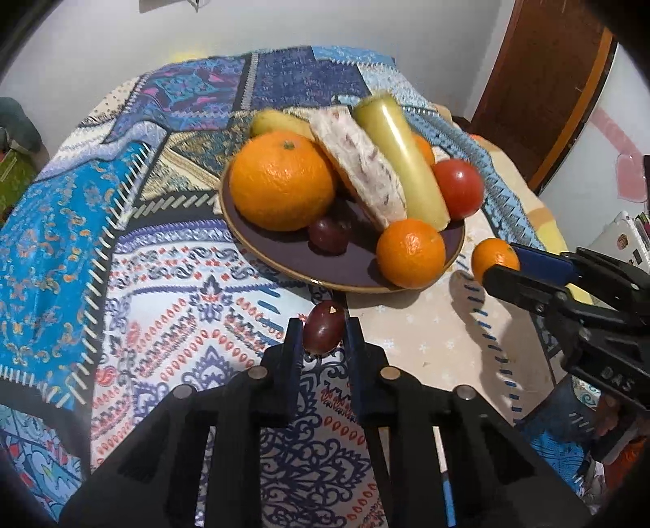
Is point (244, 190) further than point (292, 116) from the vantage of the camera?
No

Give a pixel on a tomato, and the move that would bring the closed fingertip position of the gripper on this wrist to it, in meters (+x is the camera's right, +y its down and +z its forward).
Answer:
(459,187), offset (0.095, -0.088, 0.024)

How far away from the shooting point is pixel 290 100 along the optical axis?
30.7 centimetres

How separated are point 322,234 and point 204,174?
13.6cm

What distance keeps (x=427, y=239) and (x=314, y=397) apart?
0.099 meters

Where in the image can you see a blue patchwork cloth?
[81, 211]

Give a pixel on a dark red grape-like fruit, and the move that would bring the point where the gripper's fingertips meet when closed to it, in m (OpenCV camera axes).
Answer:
(323, 333), offset (-0.001, 0.000, -0.014)

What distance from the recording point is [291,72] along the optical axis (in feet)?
1.152

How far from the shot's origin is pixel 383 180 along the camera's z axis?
0.124 metres

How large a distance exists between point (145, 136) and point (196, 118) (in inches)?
3.18

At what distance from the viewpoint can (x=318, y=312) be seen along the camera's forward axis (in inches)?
4.82

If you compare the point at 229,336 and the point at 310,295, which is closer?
the point at 229,336

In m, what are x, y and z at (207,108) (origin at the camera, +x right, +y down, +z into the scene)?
(-0.164, -0.213, 0.272)

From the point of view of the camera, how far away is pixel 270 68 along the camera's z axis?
14.15 inches

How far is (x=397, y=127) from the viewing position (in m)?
0.148

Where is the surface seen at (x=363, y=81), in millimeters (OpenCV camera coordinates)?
(69, -329, 365)

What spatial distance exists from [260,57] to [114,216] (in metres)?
0.448

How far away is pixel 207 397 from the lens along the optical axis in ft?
0.216

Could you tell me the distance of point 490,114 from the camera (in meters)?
1.436

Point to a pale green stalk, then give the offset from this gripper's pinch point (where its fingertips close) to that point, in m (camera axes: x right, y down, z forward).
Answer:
(402, 159), offset (0.050, -0.102, 0.017)

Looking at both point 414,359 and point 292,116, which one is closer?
point 414,359

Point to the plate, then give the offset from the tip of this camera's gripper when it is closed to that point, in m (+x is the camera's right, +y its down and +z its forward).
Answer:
[280,250], offset (-0.026, -0.041, 0.012)

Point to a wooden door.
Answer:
(540, 81)
